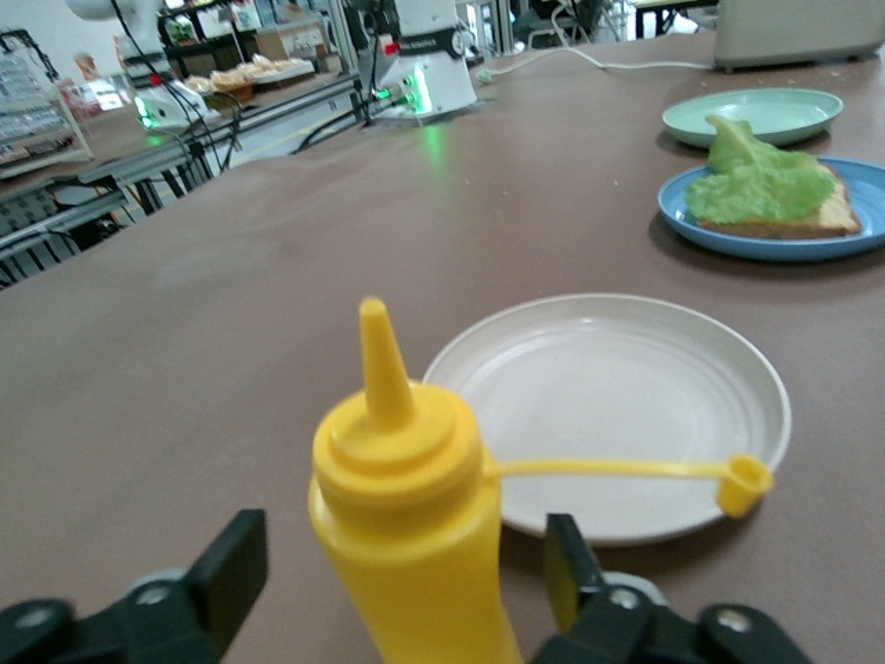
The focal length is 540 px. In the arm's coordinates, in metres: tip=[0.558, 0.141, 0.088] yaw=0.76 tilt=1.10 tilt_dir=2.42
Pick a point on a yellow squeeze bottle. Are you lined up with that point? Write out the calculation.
Yellow squeeze bottle: pixel (404, 487)
Going straight down, the gripper lands at: (411, 529)
Gap right in the picture ≈ 0.011 m
Gap up in the picture ≈ -0.024 m, ignoring height (the point only appears above the landing spot because of the viewpoint)
Picture right, in the arm's axes = (cos(yaw), sin(yaw)) = (cos(0.76), sin(0.76)) = (0.725, 0.689)
Picture up, in the arm's axes = (-sin(yaw), cos(yaw)) = (-0.689, 0.725)
Move = gap right × picture right + gap up × picture up = 0.011 × (0.725, 0.689) + (-0.024) × (-0.689, 0.725) = (0.025, -0.010) m
Goal = tip + move = (0.558, 0.141) + (0.025, -0.010) = (0.583, 0.131) m
Distance to move = √(0.025² + (-0.010)²) = 0.027 m
Lined up (within 0.02 m)? 0.027 ≥ 0.02, so no
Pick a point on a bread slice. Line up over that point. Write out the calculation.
Bread slice: pixel (834, 220)
Going straight down, the gripper lands at: (411, 529)
Gap right in the picture ≈ 0.310 m
Gap up in the picture ≈ 0.286 m
Picture right, in the arm's axes = (cos(yaw), sin(yaw)) = (cos(0.76), sin(0.76)) = (0.725, 0.689)
Picture up, in the arm's axes = (-sin(yaw), cos(yaw)) = (-0.689, 0.725)
Move = gap right × picture right + gap up × picture up = 0.310 × (0.725, 0.689) + 0.286 × (-0.689, 0.725) = (0.028, 0.421) m
Goal = tip + move = (0.558, 0.141) + (0.028, 0.421) = (0.586, 0.562) m
Distance to move = √(0.028² + 0.421²) = 0.422 m
Lined up before the move (within 0.02 m)? 0.422 ≥ 0.02, so no
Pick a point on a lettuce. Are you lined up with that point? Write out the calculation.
Lettuce: pixel (761, 180)
Going straight down, the gripper lands at: (411, 529)
Gap right in the picture ≈ 0.279 m
Gap up in the picture ≈ 0.340 m
Picture right, in the arm's axes = (cos(yaw), sin(yaw)) = (cos(0.76), sin(0.76)) = (0.725, 0.689)
Picture up, in the arm's axes = (-sin(yaw), cos(yaw)) = (-0.689, 0.725)
Move = gap right × picture right + gap up × picture up = 0.279 × (0.725, 0.689) + 0.340 × (-0.689, 0.725) = (-0.032, 0.439) m
Goal = tip + move = (0.558, 0.141) + (-0.032, 0.439) = (0.526, 0.580) m
Distance to move = √((-0.032)² + 0.439²) = 0.440 m
Lined up (within 0.02 m)? 0.440 ≥ 0.02, so no
